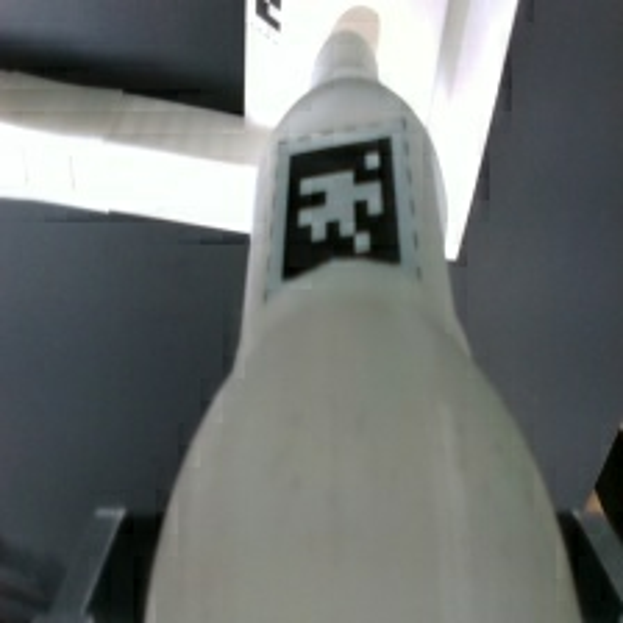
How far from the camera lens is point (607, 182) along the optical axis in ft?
0.816

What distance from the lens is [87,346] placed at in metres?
0.271

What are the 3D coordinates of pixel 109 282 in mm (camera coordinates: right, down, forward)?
(-119, -8, 255)

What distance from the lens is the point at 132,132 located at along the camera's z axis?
202mm

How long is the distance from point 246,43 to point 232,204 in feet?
0.147

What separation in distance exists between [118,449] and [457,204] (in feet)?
0.781

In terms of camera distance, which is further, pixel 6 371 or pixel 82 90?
pixel 6 371

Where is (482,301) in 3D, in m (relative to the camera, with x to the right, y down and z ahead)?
(0.104, -0.002, 0.274)

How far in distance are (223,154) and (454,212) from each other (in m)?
0.112

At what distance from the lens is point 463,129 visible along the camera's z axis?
19.8 centimetres

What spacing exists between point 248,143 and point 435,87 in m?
0.089

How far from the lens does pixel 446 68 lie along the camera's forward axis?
196 millimetres

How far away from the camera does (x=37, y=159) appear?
19.5 cm

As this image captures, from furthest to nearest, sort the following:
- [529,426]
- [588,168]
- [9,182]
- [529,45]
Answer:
[529,426]
[588,168]
[529,45]
[9,182]

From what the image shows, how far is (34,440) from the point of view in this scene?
0.296m

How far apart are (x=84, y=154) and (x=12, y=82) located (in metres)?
0.048

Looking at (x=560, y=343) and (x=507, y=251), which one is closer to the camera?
(x=507, y=251)

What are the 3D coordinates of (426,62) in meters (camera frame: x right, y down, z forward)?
(0.052, -0.065, 0.208)

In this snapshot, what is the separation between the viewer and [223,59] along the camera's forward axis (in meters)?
0.214

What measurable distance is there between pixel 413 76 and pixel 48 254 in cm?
20.5

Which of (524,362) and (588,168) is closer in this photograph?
(588,168)

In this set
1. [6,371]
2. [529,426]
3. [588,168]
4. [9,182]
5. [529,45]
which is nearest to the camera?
[9,182]

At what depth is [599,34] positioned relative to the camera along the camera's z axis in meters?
0.219
